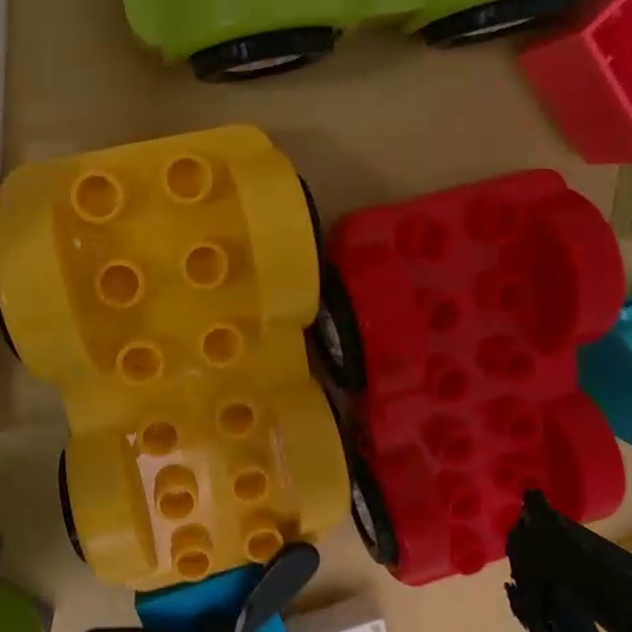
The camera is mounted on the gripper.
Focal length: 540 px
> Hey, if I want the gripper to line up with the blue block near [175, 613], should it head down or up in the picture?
Down
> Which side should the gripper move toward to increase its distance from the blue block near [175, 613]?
Right
